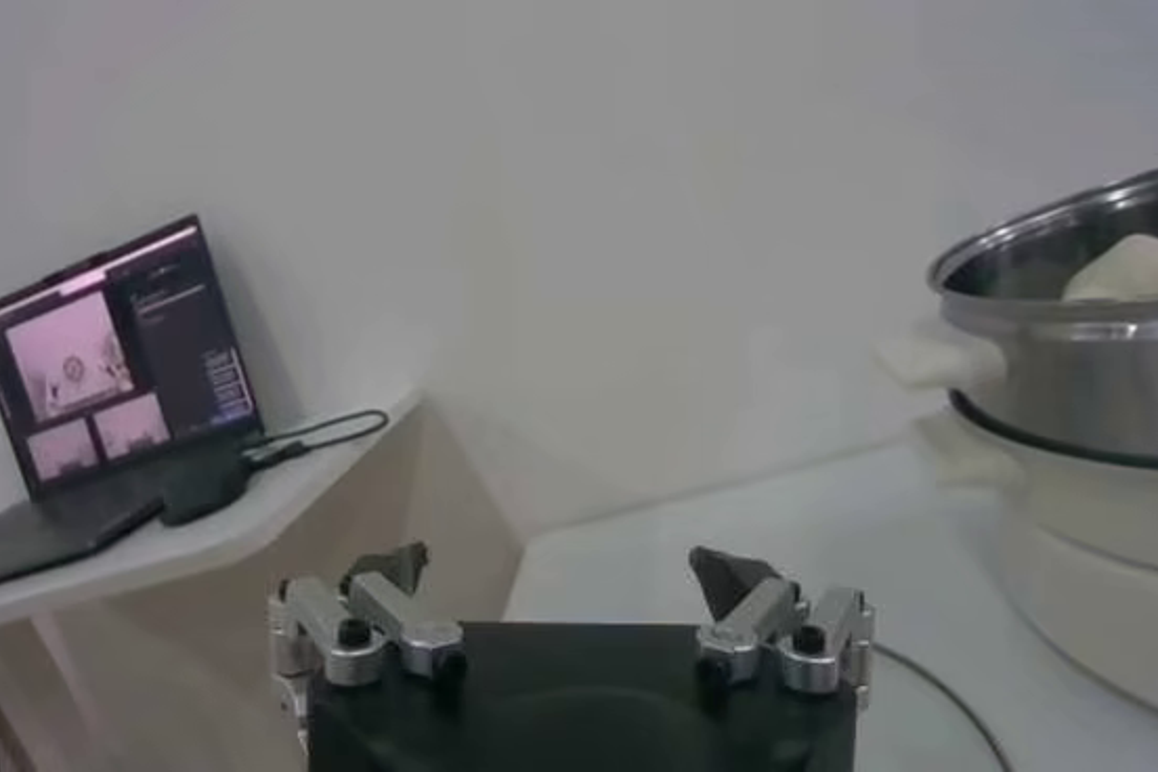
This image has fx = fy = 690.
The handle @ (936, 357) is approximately 64 millimetres in width.
